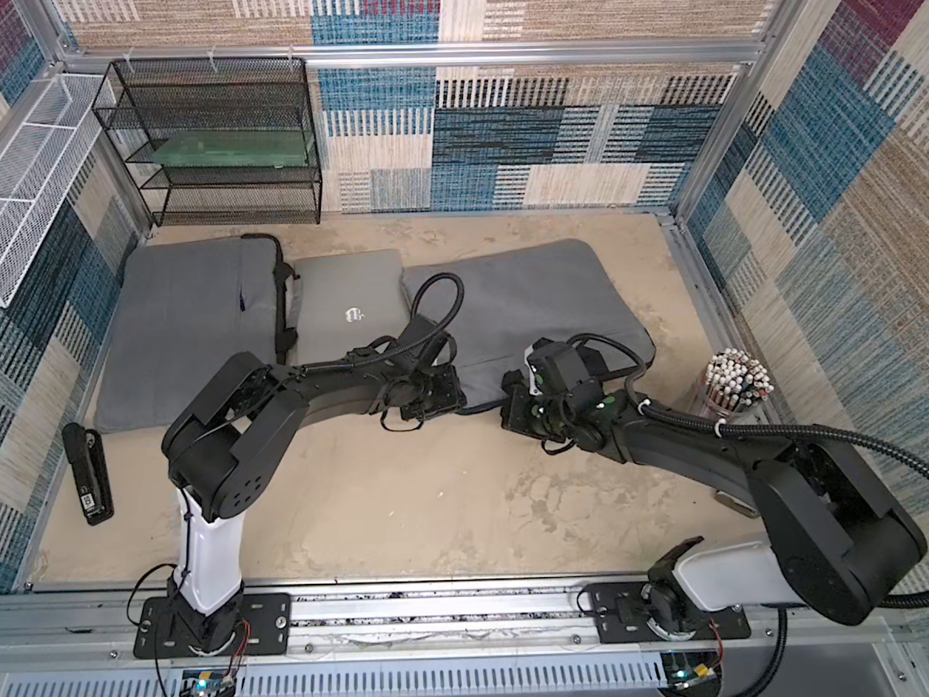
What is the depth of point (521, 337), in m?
1.01
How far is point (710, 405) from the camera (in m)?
0.80
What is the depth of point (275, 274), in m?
1.09
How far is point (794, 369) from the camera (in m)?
0.94
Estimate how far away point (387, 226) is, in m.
1.21
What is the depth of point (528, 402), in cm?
82.4
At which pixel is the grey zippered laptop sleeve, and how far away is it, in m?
(240, 291), 1.075 m
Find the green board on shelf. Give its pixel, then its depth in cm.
(232, 150), 95.5 cm
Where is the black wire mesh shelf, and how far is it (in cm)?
(232, 150), 95.5 cm
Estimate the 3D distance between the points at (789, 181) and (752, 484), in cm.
68.5
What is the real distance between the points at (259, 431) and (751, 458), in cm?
43.3
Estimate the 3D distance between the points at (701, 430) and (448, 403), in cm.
36.2
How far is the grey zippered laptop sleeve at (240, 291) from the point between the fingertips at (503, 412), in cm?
53.4
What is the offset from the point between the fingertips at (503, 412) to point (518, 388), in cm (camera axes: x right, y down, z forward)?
0.5, -5.9, -9.2
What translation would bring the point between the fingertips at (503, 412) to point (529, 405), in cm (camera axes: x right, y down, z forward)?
1.7, -3.7, -10.3
